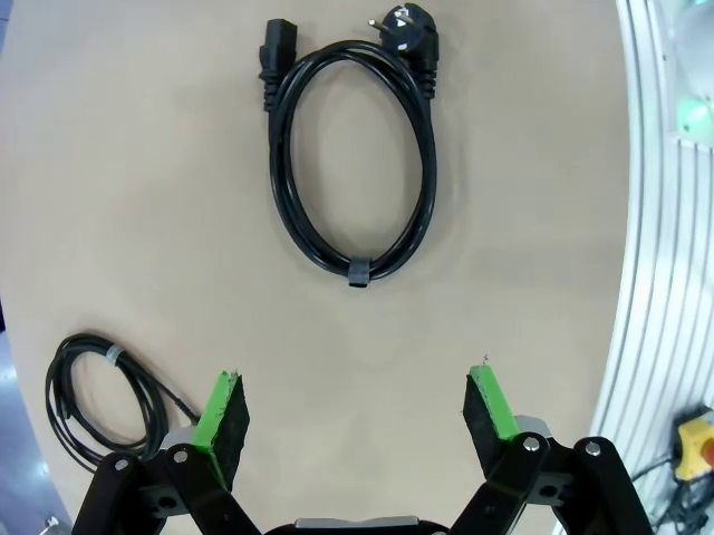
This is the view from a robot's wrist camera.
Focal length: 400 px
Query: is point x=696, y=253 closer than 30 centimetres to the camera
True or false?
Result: false
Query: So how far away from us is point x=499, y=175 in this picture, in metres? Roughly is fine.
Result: 0.25 metres
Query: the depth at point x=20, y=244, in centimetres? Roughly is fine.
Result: 31 centimetres
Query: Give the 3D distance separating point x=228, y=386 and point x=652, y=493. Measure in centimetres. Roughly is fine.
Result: 68 centimetres
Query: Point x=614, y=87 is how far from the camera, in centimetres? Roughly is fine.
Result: 23 centimetres
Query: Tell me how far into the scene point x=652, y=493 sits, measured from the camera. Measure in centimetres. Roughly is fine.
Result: 45 centimetres
